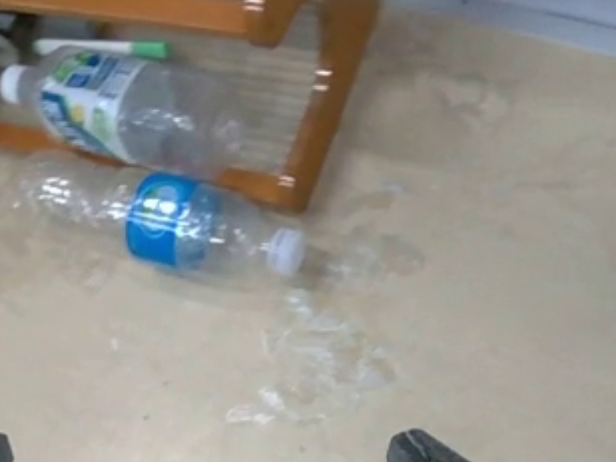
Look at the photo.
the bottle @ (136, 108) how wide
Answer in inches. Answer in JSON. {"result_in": 2.7}
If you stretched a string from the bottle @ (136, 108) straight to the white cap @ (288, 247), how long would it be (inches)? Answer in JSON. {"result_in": 5.6}
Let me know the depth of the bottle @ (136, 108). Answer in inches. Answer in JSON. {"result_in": 23.2}
